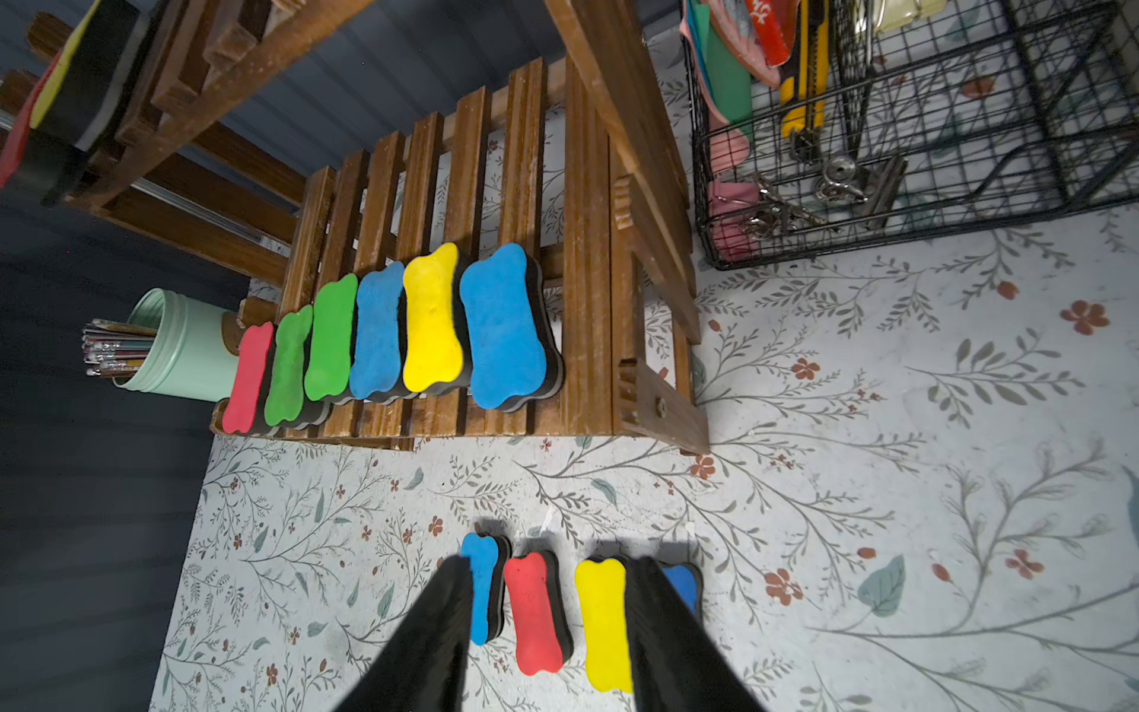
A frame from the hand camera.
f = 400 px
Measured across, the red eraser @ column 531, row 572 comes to 1.5 inches.
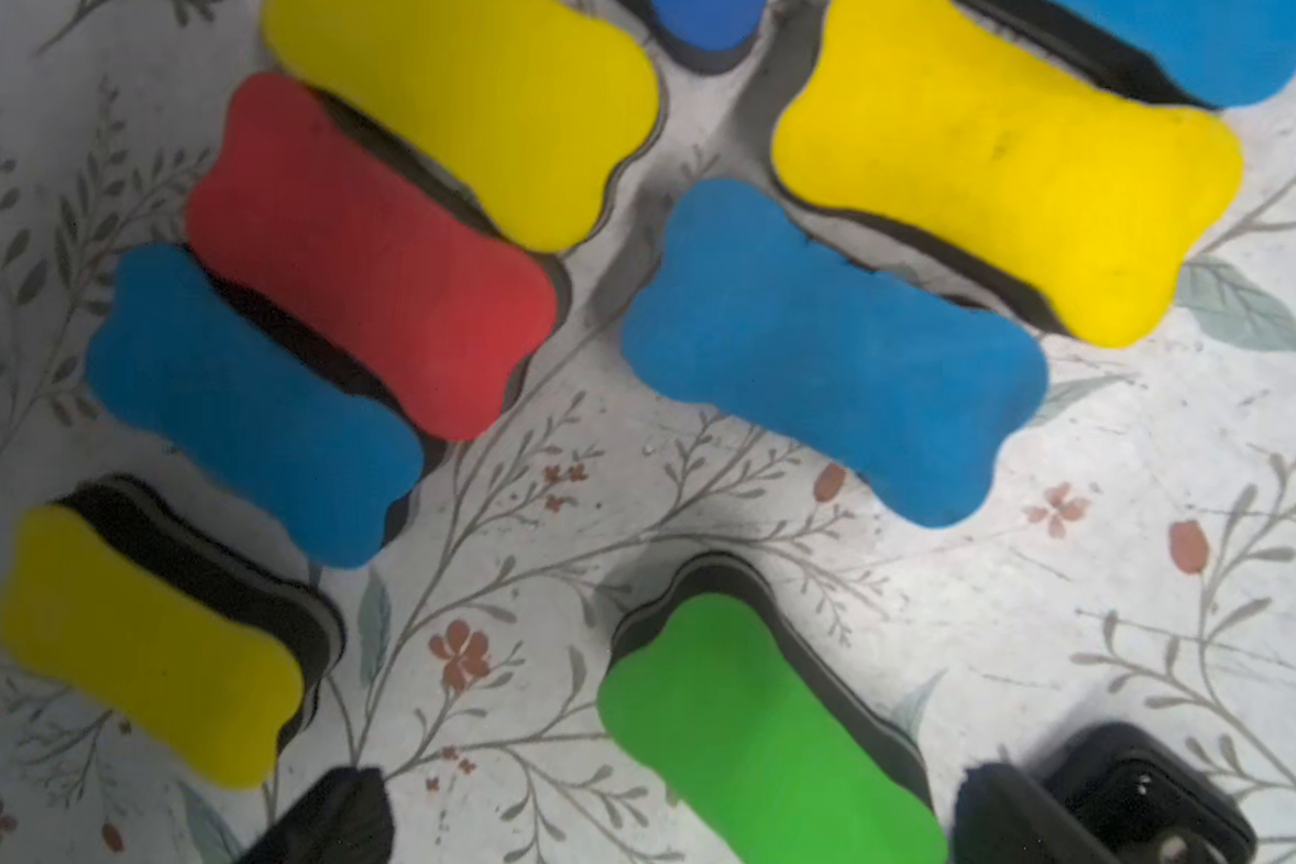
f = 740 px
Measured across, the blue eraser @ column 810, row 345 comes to 1.2 inches.
